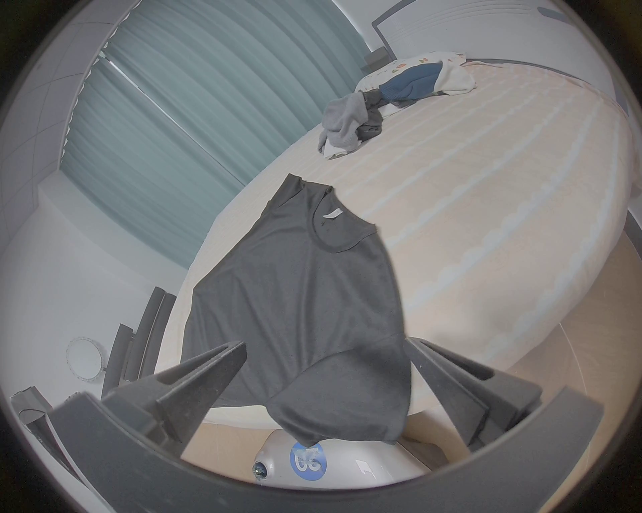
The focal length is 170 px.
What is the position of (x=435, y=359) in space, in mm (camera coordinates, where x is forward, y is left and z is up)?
(62, -52, -46)

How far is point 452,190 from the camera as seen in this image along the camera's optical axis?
0.180 meters

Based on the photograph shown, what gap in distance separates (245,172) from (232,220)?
38.52 inches

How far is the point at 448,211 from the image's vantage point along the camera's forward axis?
17.1 cm

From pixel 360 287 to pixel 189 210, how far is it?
2.165m

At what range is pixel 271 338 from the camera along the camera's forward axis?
0.225 meters

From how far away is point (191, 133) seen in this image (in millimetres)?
1122

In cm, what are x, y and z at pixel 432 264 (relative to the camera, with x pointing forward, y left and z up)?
(15.6, -11.3, -0.7)

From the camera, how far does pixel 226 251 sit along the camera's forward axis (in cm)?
58.8

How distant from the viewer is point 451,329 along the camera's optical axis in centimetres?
11.7

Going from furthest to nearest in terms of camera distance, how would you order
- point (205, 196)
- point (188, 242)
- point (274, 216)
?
point (188, 242), point (205, 196), point (274, 216)

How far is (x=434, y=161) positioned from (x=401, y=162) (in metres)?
0.063

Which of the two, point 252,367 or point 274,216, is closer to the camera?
point 252,367

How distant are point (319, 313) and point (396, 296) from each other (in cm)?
9.2

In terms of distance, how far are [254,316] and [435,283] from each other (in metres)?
0.270

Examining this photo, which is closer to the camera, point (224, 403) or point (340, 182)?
point (224, 403)

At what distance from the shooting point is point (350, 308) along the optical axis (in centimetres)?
18.3

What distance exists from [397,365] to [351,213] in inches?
8.52

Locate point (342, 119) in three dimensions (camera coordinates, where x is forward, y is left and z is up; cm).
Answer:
(36.7, -5.7, 34.9)

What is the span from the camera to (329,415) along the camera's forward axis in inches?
5.09

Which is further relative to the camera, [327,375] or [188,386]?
[327,375]

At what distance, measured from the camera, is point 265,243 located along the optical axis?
39.8 centimetres

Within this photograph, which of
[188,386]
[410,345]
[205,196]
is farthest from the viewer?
[205,196]
